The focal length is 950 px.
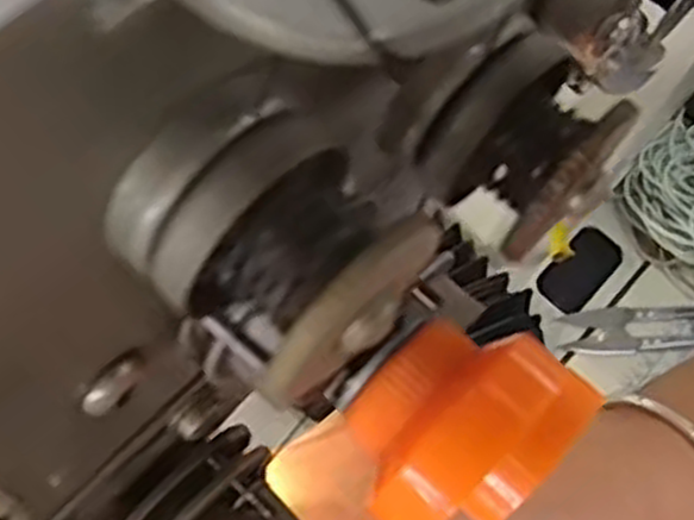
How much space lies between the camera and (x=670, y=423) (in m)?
0.29

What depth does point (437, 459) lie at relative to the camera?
0.08 meters

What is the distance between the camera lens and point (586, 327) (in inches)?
19.12

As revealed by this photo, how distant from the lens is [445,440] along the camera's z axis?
3.33 inches

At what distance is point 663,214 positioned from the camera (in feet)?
1.61

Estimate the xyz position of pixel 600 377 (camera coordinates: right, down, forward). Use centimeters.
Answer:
(13.4, 6.2, 48.4)

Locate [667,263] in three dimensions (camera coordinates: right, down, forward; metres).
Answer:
(0.175, 0.002, 0.502)

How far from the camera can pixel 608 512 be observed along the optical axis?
0.808ft

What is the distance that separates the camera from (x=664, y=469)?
0.887ft

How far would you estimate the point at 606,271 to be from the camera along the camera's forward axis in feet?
1.70

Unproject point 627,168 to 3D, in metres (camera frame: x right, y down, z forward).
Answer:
(0.154, -0.049, 0.504)

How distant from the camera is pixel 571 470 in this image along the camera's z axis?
0.25 m
